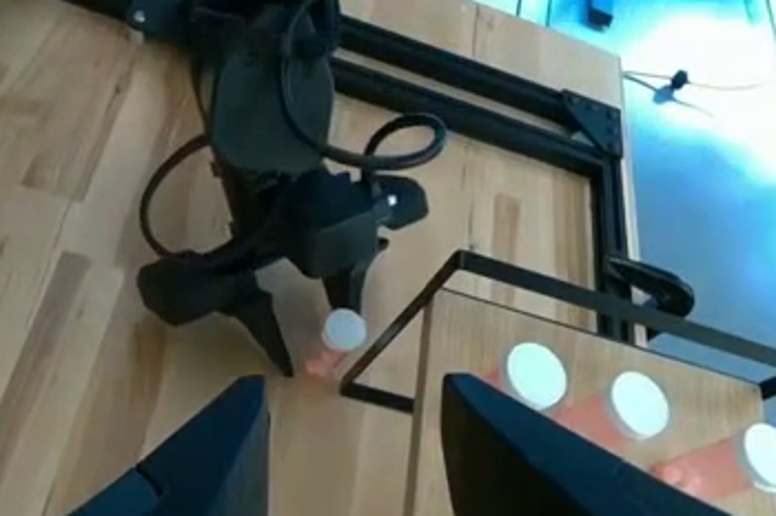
Moving straight along its axis, the tool tip reaches the level of the round white cap near (768,455) after 159 millimetres.
You point straight at the round white cap near (768,455) after moving 187 millimetres right and 119 millimetres down.
The lateral move that lines the hand up with the pink bottle near (617,419) is 120 millimetres right.
The camera sees the pink bottle near (617,419) at a depth of 294 millimetres.
